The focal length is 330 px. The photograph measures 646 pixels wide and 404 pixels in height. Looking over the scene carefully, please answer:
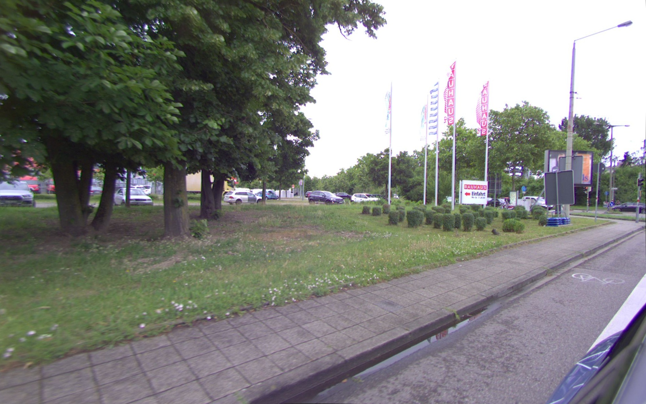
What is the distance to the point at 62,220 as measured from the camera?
28.4ft

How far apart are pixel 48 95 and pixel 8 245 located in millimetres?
4194

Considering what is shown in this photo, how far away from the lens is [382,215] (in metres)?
18.6

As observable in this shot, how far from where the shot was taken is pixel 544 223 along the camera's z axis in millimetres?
16342

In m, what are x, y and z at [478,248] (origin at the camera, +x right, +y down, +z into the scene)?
(3.82, 1.16, 7.96)

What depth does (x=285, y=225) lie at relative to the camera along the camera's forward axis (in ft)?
44.2

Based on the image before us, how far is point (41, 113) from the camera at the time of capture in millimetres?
5262

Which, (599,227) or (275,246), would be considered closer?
(275,246)

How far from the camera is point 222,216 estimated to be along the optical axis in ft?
53.0

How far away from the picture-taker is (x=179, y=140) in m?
7.60

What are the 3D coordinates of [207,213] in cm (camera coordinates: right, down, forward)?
(-522, 70, 1566)

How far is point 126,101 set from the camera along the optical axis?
544cm

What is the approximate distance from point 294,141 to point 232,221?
12425mm

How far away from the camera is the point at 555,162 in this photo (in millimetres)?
27202

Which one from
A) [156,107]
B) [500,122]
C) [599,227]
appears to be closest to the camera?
[156,107]

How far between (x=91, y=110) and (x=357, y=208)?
1904 cm

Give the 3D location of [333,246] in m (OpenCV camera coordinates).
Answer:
(0.38, 1.18, 8.57)

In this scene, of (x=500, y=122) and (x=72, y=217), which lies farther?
(x=500, y=122)

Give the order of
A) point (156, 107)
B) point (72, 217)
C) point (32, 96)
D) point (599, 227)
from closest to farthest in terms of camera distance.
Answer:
point (32, 96)
point (156, 107)
point (72, 217)
point (599, 227)

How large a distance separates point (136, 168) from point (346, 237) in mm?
8391

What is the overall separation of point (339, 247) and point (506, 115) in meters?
41.4

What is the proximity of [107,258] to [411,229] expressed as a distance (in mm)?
10598
